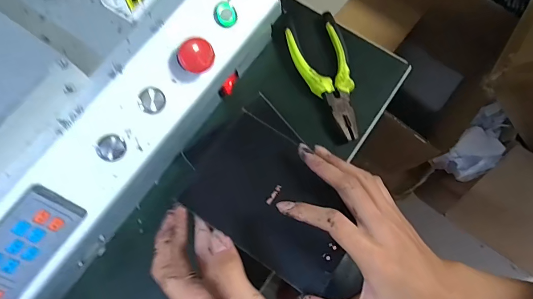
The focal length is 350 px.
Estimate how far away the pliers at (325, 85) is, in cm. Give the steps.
Edges: (287, 25), (356, 139)
Real span parallel to the image plane: about 14.6 cm
Apparent span = sqrt((356 - 287)^2 + (139 - 25)^2) = 133 px
Depth = focal length * real span / apparent span = 350 * 14.6 / 133 = 38.4 cm
